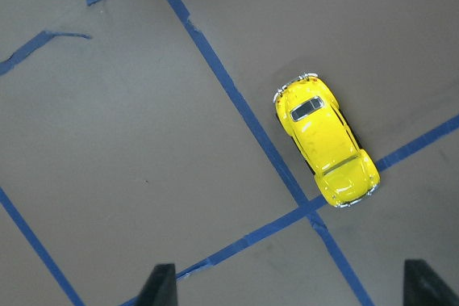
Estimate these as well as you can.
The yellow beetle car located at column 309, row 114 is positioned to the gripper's right.
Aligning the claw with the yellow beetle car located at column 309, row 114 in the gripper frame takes 2.5 cm to the right and 5.9 cm up.
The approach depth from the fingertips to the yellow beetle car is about 12.7 cm.
